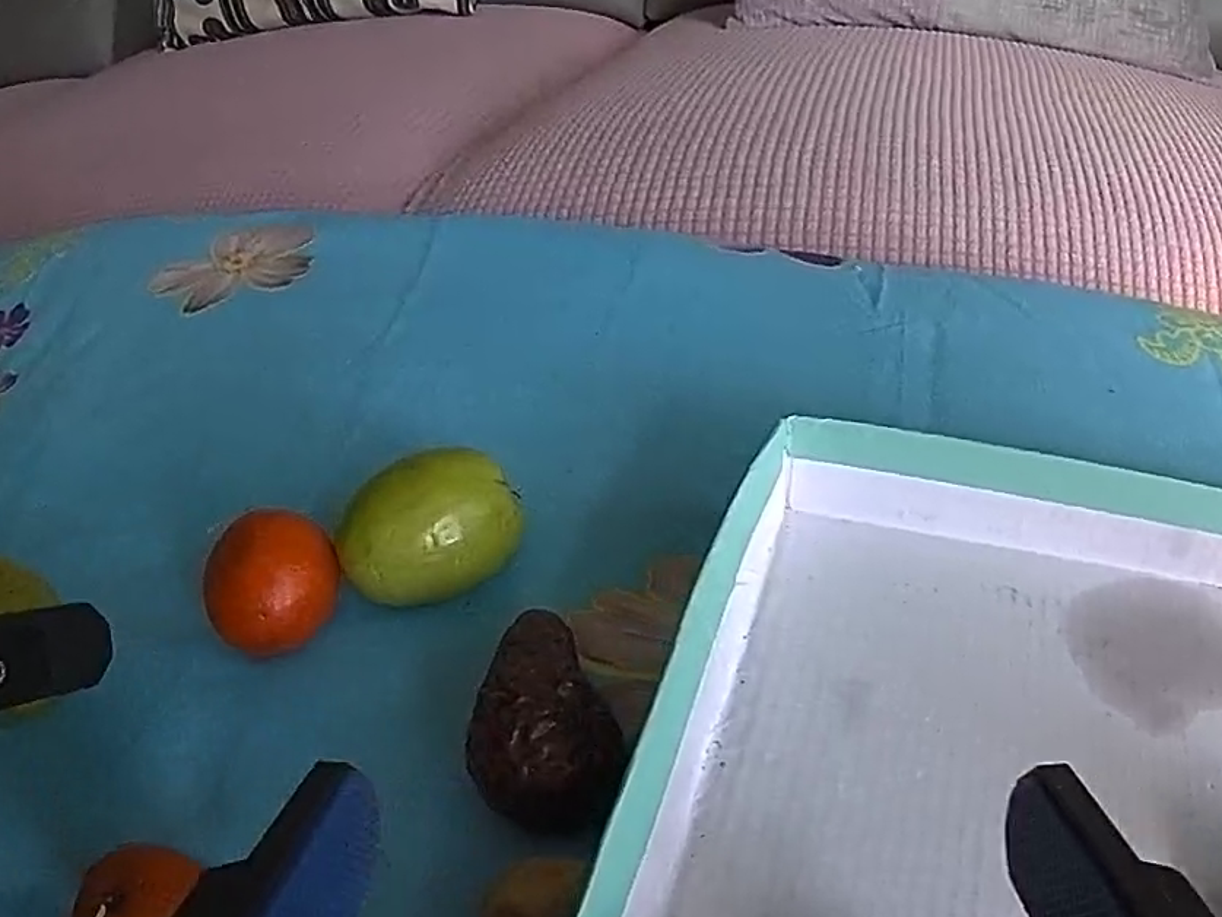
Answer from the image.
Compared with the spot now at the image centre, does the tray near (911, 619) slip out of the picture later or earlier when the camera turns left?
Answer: earlier
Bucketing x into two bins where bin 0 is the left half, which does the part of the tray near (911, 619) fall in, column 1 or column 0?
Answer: column 1
